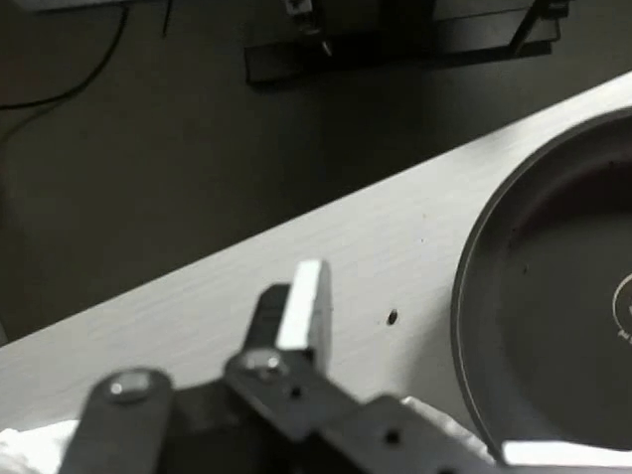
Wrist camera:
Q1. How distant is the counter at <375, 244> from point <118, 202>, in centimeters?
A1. Roughly 102.9 centimeters.

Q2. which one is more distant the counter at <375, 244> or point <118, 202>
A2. Point <118, 202>.

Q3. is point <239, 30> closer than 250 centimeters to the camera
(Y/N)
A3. Y.

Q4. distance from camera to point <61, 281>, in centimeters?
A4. Roughly 152.0 centimeters.

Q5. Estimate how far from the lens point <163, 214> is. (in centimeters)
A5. Roughly 148.7 centimeters.

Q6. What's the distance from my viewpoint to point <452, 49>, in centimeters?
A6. Roughly 131.5 centimeters.

